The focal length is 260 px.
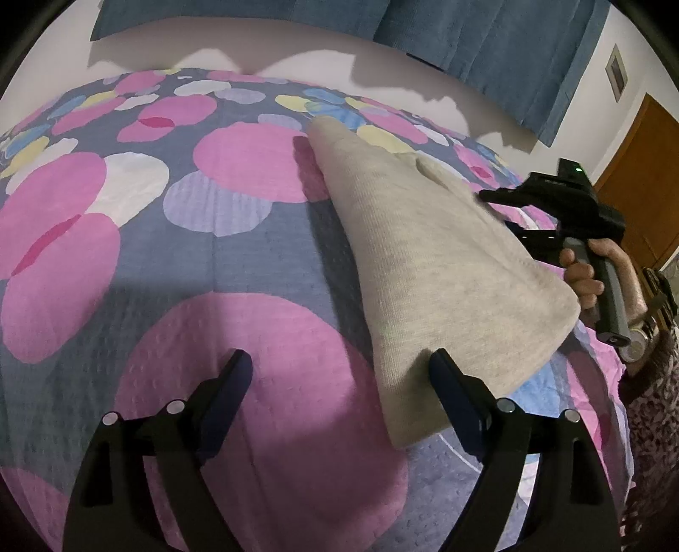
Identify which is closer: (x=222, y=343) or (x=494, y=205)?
(x=222, y=343)

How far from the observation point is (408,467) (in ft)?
0.304

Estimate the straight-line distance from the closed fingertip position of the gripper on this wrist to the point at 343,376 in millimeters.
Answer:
19

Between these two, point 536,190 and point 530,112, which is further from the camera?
point 530,112

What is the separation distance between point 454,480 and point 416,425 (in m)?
0.041

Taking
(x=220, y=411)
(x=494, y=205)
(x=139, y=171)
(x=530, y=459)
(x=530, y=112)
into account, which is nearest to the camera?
(x=220, y=411)

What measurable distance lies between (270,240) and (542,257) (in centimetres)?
30.5

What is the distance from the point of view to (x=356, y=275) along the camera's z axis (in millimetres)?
159

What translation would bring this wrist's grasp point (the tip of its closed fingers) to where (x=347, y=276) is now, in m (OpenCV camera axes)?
(0.004, -0.039, 0.026)

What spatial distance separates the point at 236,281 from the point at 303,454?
90mm

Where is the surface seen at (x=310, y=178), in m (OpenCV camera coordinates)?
(-0.026, -0.093, 0.215)

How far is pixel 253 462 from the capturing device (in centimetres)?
8.0

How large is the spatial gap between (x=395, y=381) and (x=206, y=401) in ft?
0.249

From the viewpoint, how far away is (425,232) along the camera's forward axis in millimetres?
136

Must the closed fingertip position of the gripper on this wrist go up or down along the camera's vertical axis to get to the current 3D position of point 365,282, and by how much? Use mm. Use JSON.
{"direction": "up", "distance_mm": 36}

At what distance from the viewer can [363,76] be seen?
1.731 ft

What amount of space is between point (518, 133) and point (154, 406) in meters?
1.339

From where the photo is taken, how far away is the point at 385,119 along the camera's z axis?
0.442m

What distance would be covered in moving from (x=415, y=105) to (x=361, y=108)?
0.329 m

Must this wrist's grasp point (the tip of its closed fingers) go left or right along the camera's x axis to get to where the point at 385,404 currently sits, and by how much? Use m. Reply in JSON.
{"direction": "right", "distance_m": 0.020}

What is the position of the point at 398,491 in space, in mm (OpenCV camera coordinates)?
(25, 90, 84)

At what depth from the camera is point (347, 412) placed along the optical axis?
10.3 centimetres

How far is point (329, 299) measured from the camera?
0.460 ft

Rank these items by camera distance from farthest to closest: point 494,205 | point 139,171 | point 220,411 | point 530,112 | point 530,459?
point 530,112
point 494,205
point 139,171
point 530,459
point 220,411

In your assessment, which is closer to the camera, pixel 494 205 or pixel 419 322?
pixel 419 322

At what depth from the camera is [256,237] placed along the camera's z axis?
0.501 feet

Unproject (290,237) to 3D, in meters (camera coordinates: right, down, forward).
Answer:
(-0.032, -0.029, 0.161)
